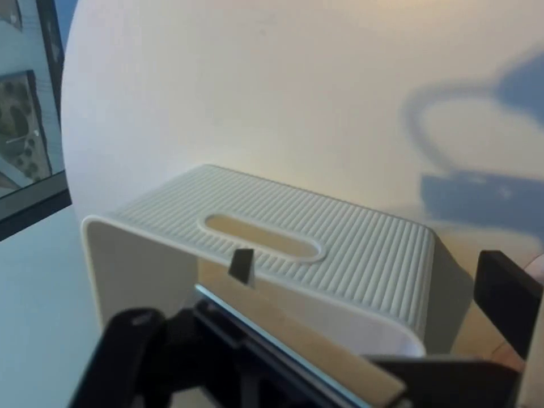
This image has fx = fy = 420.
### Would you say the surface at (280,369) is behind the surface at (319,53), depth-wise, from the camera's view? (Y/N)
N.

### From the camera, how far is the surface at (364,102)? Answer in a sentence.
The camera is 37.0 cm from the surface at (364,102).

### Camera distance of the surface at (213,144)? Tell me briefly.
About 47.1 cm from the camera.

